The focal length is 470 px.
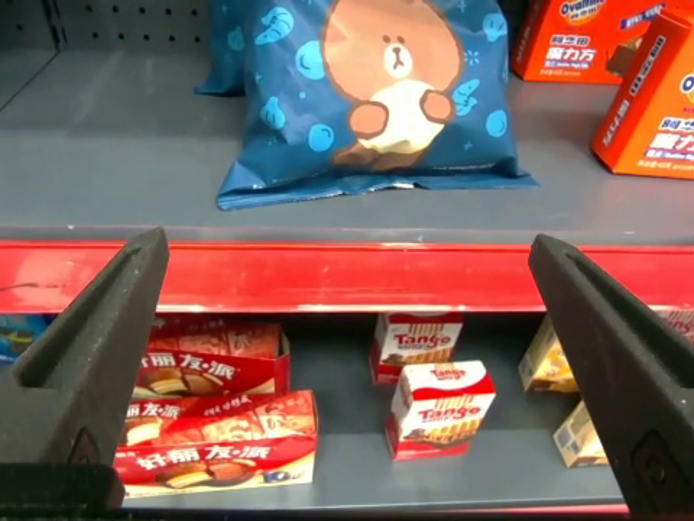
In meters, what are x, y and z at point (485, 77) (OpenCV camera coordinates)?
(0.084, -0.112, 0.294)

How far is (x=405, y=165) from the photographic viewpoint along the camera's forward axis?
31.3 cm

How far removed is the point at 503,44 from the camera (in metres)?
0.290

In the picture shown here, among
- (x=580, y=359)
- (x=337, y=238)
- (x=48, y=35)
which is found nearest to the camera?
(x=580, y=359)

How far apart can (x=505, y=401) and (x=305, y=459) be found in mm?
307

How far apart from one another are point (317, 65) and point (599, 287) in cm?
21.8

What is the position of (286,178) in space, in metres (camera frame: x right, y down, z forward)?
(-0.037, -0.051, 0.292)

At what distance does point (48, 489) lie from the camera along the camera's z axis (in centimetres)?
5.6

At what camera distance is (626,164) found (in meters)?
0.343

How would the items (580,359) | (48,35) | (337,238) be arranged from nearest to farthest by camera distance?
(580,359), (337,238), (48,35)

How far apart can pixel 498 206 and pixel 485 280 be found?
2.03 inches

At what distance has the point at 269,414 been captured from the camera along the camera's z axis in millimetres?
505

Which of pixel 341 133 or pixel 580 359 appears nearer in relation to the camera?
pixel 580 359

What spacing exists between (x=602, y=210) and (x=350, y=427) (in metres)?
0.426

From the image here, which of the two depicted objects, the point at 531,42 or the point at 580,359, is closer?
the point at 580,359

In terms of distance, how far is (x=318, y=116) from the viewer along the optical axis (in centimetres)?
27.8

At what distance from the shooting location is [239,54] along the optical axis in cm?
37.8

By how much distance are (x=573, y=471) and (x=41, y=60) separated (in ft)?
2.479

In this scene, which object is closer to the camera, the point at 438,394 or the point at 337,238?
the point at 337,238

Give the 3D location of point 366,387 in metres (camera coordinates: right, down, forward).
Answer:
(0.027, 0.176, 0.669)

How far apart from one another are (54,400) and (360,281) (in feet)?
0.707

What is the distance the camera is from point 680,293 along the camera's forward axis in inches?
12.09

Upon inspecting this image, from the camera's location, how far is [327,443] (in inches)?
23.67
